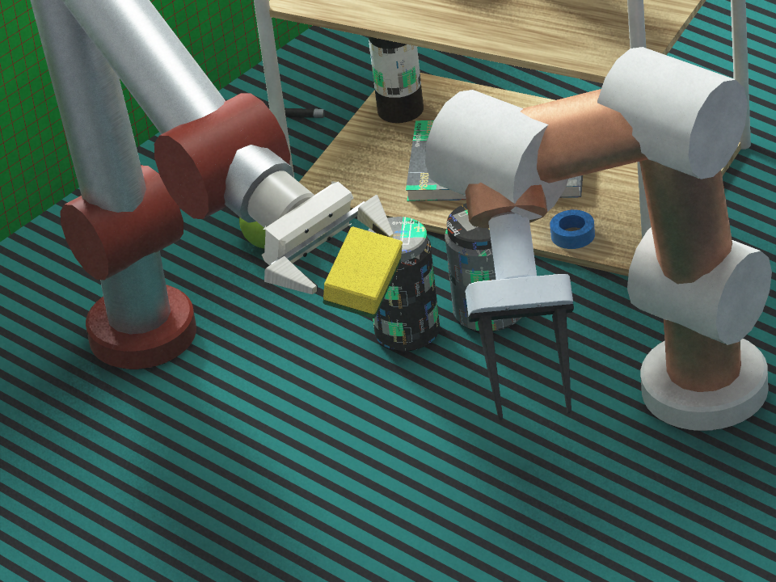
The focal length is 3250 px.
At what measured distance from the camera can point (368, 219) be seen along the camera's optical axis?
11.096 feet

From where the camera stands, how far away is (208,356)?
151.62 inches

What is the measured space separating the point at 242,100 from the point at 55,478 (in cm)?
54.7

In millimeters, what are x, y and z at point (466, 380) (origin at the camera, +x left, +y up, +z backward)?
(-91, -103, -3770)

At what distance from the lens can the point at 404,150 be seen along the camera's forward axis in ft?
13.520

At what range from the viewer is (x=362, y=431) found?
3.717 m

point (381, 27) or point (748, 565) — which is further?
point (381, 27)

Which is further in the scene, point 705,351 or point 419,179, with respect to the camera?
point 419,179

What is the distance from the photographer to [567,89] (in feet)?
13.812

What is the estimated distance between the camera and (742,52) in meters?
3.981

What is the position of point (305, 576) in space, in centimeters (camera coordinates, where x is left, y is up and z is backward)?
(9.0, -31.0, -353.6)

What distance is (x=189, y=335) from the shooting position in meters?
3.858

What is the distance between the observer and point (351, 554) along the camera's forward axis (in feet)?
11.666

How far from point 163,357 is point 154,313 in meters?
0.054

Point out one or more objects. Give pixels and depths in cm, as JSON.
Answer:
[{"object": "sponge", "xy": [362, 272], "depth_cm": 331.8}]

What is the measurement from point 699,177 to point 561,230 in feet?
1.749

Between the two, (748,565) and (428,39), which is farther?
(428,39)

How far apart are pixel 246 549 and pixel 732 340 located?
0.584m
